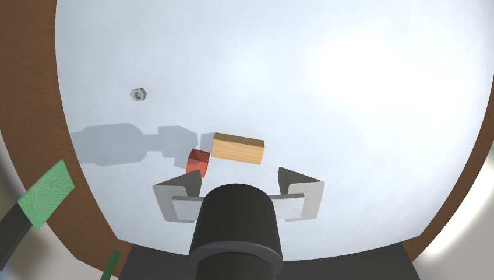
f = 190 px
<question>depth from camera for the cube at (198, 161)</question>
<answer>About 289 mm from the camera.</answer>
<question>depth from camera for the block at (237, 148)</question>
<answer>About 285 mm from the camera.</answer>
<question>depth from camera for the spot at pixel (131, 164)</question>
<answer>About 333 mm from the camera.</answer>
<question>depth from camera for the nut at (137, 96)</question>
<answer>About 268 mm from the camera.</answer>
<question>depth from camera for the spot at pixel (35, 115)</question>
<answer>About 1241 mm from the camera.</answer>
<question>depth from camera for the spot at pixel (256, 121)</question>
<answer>About 292 mm from the camera.</answer>
